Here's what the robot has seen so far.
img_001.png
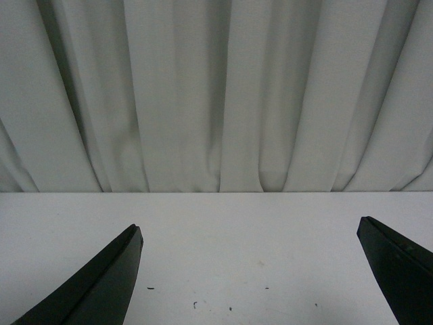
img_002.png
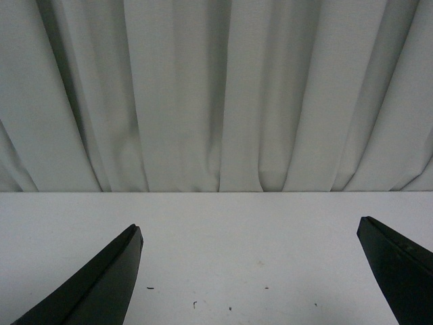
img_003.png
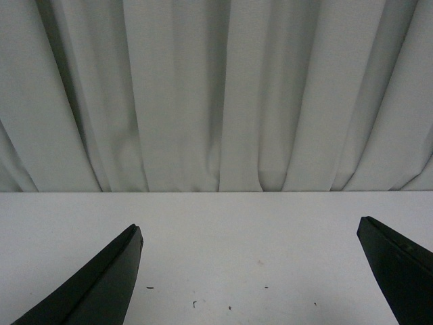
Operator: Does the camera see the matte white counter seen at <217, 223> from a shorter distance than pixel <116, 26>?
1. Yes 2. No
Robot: 2
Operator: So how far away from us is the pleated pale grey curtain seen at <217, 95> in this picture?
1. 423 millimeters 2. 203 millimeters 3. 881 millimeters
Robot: 1
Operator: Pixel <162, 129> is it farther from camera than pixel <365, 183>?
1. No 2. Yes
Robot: 1
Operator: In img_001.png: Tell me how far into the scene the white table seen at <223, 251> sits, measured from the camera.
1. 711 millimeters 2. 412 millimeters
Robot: 2
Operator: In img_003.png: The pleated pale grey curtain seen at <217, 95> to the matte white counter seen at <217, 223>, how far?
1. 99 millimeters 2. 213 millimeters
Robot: 2
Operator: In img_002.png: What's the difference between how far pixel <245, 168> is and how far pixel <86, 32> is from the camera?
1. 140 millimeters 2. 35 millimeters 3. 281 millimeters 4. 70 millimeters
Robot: 1
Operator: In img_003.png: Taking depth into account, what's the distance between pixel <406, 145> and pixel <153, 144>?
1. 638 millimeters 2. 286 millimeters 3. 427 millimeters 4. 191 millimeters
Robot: 3
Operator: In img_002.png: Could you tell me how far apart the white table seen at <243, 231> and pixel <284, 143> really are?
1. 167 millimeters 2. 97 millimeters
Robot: 1
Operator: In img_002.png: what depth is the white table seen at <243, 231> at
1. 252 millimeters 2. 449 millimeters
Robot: 2
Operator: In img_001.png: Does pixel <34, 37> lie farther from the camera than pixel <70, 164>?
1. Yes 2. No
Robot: 2
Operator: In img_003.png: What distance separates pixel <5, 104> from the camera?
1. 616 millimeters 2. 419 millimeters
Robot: 2
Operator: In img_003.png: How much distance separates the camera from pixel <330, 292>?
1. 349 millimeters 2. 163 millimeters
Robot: 1
